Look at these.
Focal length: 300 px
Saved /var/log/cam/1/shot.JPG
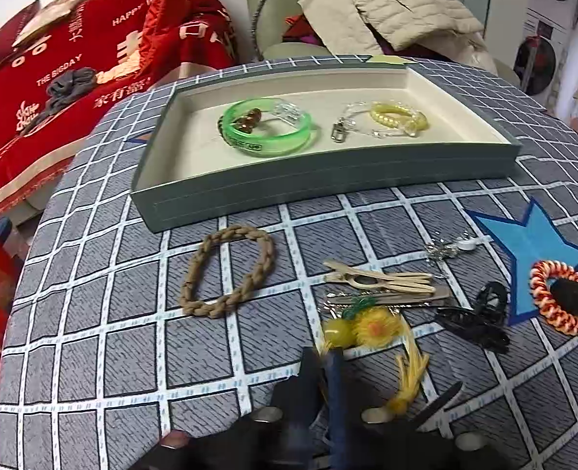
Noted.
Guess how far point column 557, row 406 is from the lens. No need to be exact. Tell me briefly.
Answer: It's about 8 cm away.
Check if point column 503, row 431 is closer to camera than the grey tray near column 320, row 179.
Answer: Yes.
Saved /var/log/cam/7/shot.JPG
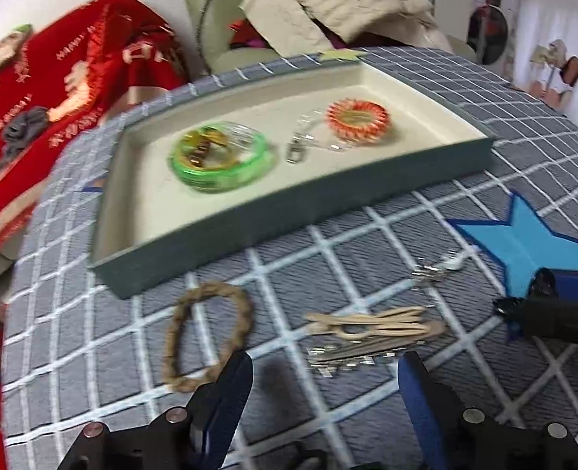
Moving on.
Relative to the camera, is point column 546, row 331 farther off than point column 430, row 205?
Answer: No.
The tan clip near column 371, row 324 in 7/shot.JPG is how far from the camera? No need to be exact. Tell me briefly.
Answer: It's roughly 13 cm from the lens.
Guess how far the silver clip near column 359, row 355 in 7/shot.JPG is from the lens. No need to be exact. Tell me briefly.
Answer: Somewhere near 12 cm.
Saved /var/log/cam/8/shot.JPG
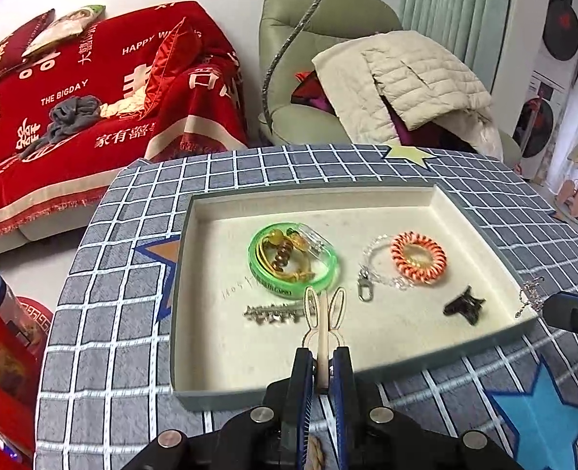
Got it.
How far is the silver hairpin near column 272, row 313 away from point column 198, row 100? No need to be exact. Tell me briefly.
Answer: Looks like 80 cm.
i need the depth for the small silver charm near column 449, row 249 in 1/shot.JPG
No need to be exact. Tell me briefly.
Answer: Maybe 16 cm.
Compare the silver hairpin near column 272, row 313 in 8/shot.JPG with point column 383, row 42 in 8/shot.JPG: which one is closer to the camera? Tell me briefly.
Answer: The nearer one is the silver hairpin near column 272, row 313 in 8/shot.JPG.
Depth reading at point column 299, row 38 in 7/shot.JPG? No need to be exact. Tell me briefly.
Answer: Maybe 65 cm.
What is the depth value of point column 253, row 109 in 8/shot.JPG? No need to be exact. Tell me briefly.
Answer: Roughly 158 cm.
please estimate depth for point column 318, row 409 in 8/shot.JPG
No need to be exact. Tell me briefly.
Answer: Roughly 17 cm from the viewpoint.
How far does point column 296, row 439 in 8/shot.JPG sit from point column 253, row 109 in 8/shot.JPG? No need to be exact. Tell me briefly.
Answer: About 171 cm, straight-line.
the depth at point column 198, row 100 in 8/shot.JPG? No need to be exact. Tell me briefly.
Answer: It's about 81 cm away.
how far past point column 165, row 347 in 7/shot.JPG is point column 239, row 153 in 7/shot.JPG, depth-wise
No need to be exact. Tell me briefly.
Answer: 10 cm behind.
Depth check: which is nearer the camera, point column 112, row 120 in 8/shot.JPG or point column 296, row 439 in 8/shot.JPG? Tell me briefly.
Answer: Point column 296, row 439 in 8/shot.JPG.
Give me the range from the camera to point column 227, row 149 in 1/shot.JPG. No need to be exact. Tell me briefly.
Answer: Approximately 25 cm.
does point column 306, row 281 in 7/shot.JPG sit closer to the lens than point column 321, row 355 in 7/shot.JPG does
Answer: No.
